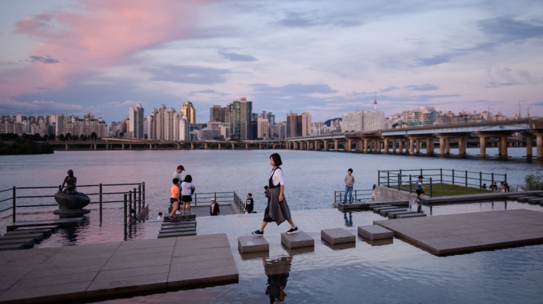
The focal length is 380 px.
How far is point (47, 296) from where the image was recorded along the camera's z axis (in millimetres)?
6297

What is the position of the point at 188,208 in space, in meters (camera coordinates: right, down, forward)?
(-2.98, 2.03, 13.55)

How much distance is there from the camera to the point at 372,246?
9.44 m

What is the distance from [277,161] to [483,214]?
806cm

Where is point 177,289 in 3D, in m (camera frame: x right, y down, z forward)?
(-1.70, 2.48, 6.80)

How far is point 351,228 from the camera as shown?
37.7ft

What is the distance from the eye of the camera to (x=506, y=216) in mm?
12562

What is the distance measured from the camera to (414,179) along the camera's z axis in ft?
198

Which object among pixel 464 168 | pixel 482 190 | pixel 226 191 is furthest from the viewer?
pixel 464 168

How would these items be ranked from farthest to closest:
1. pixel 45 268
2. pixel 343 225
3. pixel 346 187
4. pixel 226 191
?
pixel 226 191
pixel 346 187
pixel 343 225
pixel 45 268

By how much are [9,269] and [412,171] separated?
228 feet

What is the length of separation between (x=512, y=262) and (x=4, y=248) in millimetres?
11802

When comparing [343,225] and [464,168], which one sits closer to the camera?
[343,225]

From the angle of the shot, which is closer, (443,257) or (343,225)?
(443,257)

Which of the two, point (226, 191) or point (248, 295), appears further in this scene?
point (226, 191)

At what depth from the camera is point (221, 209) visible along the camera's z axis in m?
27.2

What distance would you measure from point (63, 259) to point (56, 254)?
0.52 meters

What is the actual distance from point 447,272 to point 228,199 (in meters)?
35.1

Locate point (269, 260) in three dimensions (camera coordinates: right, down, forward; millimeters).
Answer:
(-43, 2426, 8430)

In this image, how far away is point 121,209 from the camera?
16.4m

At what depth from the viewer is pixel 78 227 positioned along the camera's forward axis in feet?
40.7

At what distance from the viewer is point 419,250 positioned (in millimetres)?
9023

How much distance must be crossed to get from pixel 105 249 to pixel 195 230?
9.58 ft
